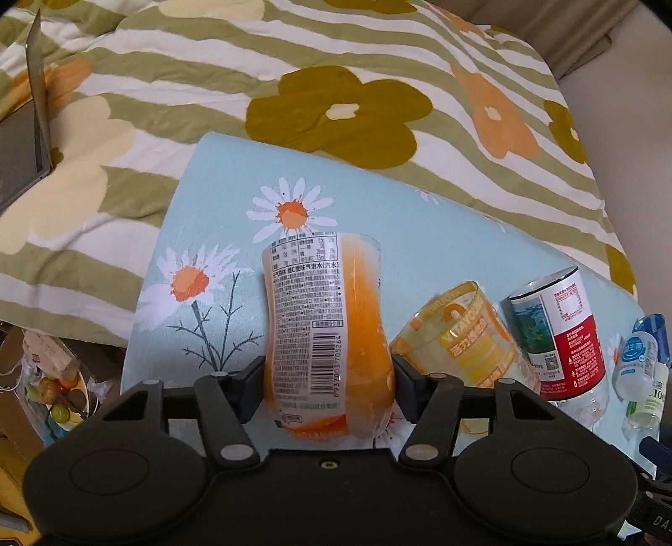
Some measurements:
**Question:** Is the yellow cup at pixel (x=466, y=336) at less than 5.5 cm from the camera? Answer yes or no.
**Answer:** No.

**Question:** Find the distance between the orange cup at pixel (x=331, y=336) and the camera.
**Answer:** 11.7 cm.

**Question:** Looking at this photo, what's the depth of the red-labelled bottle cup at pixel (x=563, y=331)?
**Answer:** 17.1 cm.

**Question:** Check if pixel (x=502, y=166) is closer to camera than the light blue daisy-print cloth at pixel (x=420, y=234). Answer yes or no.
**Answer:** No.

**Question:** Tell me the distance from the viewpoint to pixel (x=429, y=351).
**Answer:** 13.8 cm.

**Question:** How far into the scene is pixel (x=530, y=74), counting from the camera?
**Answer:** 67.9 cm.

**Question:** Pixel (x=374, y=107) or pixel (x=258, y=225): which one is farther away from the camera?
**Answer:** Pixel (x=374, y=107).

